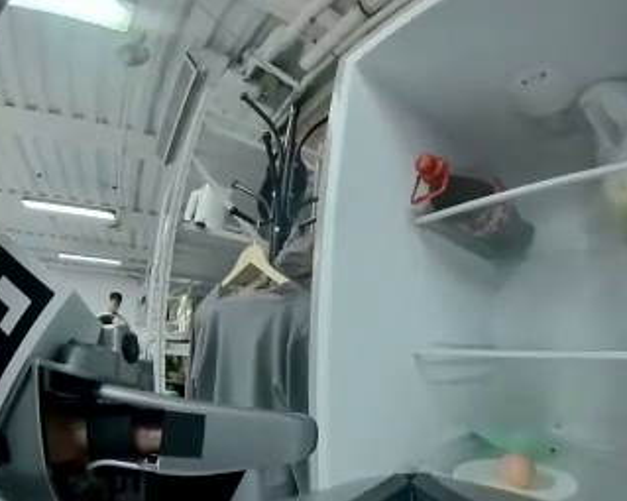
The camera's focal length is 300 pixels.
pixel of the plate	<551, 482>
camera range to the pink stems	Not visible.
lens-to-point at <537, 287> distance	48cm.
